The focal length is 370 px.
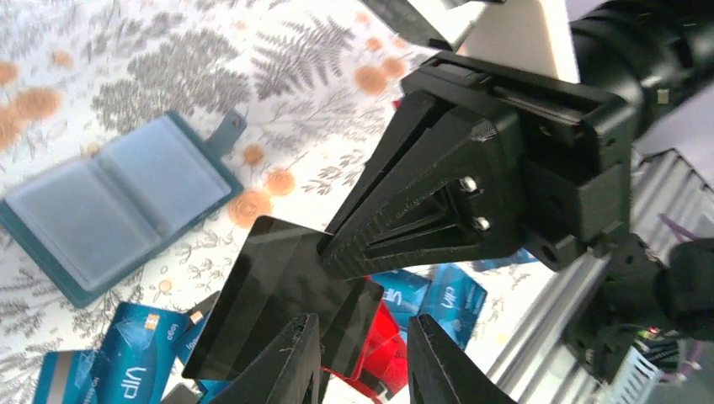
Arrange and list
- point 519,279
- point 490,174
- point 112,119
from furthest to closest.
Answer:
point 519,279 → point 112,119 → point 490,174

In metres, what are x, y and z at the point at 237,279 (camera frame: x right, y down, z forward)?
(-0.048, 0.032, 0.146)

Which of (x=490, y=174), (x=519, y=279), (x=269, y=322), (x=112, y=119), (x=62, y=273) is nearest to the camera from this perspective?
(x=490, y=174)

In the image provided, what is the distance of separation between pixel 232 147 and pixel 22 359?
225 mm

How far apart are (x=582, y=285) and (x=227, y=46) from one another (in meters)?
0.491

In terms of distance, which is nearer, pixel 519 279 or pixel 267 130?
pixel 267 130

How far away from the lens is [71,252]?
27.4 centimetres

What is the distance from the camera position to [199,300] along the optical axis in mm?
304

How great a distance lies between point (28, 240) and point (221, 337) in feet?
0.750

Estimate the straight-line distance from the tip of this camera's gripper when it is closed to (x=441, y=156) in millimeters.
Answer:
62

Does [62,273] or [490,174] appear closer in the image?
[490,174]

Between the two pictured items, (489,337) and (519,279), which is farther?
(519,279)

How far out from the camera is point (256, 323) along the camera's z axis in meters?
0.154

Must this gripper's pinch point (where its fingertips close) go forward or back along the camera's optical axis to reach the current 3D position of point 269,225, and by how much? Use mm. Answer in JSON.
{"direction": "forward", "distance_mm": 44}

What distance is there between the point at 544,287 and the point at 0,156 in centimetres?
53.8

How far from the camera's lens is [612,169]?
107 millimetres

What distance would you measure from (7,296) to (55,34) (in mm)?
241

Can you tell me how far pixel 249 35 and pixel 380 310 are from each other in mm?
327

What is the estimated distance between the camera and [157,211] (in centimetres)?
30.6

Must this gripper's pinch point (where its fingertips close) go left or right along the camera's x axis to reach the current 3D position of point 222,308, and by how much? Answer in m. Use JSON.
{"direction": "left", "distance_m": 0.058}

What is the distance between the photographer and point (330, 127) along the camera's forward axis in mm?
400

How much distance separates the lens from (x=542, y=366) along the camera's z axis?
38.3 centimetres

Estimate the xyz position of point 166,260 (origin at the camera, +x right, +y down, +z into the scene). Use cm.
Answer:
(-16.3, 5.0, 30.6)

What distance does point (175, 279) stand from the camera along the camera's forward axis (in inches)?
11.97

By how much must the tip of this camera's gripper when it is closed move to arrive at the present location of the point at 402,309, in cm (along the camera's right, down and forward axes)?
(4.1, 7.0, 25.6)

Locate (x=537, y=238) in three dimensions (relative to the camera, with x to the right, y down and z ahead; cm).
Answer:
(6.8, 1.4, 13.8)

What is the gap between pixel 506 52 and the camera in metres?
0.132
